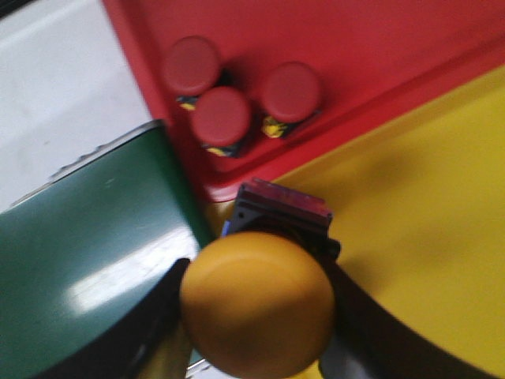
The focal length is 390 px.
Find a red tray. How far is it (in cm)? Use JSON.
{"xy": [384, 57], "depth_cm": 31.5}
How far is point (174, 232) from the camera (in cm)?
25.5
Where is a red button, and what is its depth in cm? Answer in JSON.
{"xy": [292, 87], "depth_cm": 24.2}
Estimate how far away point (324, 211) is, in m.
0.13
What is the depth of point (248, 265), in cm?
8.6
